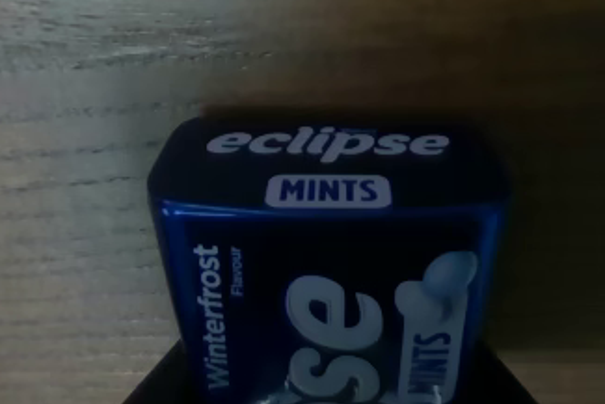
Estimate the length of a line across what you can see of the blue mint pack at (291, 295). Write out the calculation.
Actual size ≈ 3.5 cm
Endpoints: (172, 295), (486, 295)
Apparent size = 486 - 172 = 314 px
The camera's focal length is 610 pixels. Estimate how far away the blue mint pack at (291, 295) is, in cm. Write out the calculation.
Depth = focal length × actual size / apparent size = 610 × 3.5 / 314 = 6.8 cm
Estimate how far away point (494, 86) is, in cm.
8.1
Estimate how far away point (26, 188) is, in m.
0.087
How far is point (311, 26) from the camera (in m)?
0.077
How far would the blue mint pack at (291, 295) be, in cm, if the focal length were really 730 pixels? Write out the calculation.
Depth = focal length × actual size / apparent size = 730 × 3.5 / 314 = 8.1 cm
